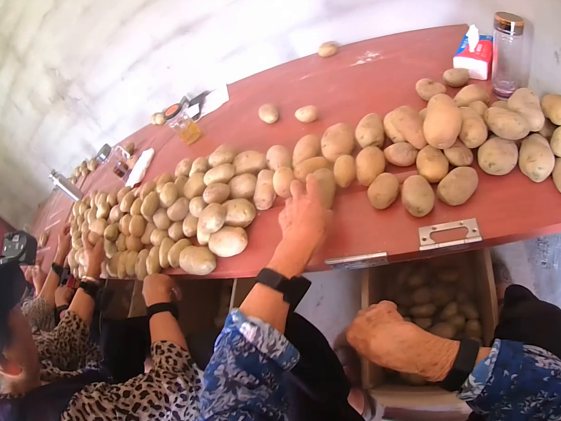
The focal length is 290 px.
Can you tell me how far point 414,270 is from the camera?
0.782 meters

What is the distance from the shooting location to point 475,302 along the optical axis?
56.3 cm

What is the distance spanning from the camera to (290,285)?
0.430 meters

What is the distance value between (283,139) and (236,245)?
287mm

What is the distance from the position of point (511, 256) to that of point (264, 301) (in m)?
0.741

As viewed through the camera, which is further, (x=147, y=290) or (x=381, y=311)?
(x=147, y=290)

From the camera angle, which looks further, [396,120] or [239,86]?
[239,86]

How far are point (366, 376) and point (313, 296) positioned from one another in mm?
386

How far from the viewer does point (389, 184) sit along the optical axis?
1.454ft

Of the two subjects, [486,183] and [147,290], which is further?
[147,290]

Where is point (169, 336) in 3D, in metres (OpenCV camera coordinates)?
(-0.206, 0.214, 0.445)

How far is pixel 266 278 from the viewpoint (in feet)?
1.189

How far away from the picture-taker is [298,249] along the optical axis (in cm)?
37.8

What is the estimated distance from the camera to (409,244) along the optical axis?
41.3cm

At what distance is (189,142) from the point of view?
34.66 inches

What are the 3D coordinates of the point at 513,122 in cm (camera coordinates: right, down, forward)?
(35.0, -13.9, 32.0)

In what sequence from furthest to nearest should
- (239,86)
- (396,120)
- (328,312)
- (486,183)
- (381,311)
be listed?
(239,86), (328,312), (396,120), (486,183), (381,311)

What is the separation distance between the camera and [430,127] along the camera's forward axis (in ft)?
1.341

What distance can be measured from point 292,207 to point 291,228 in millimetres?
39

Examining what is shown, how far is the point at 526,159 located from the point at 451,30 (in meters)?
0.608

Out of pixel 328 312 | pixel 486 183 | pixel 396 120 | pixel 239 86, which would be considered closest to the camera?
pixel 486 183

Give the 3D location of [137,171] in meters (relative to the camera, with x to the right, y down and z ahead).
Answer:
(-0.535, -0.133, 0.960)

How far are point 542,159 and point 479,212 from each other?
149mm
